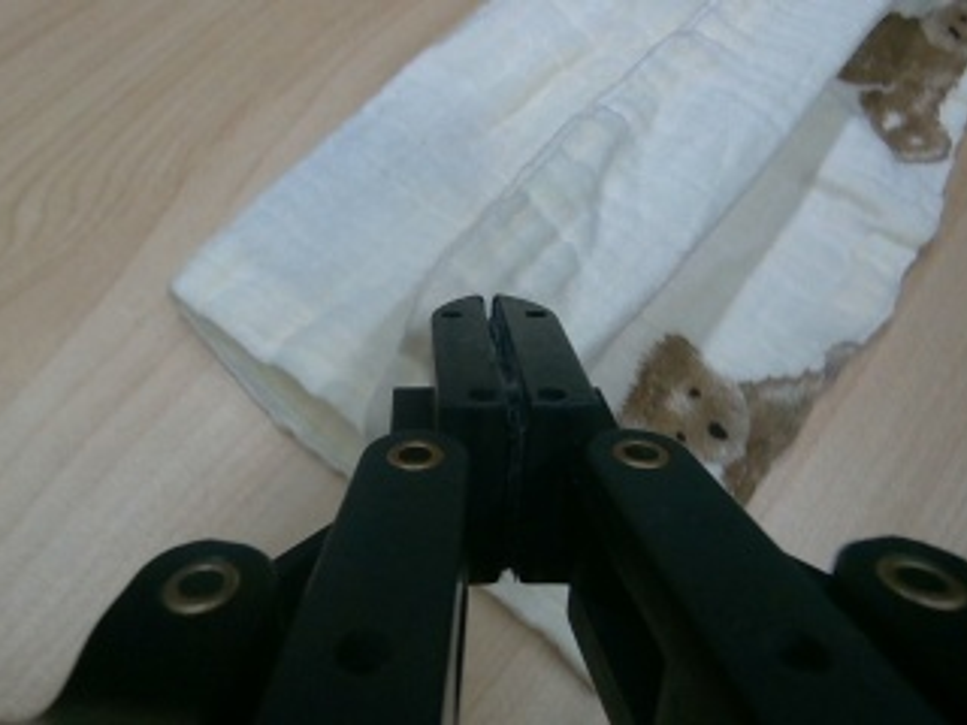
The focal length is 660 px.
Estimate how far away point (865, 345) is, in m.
0.172
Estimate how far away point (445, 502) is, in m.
0.068
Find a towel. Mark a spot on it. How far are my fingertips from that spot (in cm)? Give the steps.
Where the fingertips would meet: at (499, 374), depth ≈ 11.2 cm
Towel: at (620, 161), depth ≈ 17.6 cm
Forward = object depth − fingertip depth = 17.6 − 11.2 = 6.4 cm
Right of the fingertips ≈ 3.8 cm
Down from the fingertips ≈ -5.6 cm
Distance = √(forward² + right² + down²) = √(6.4² + 3.8² + (-5.6)²) = 9.3 cm
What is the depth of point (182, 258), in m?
0.175
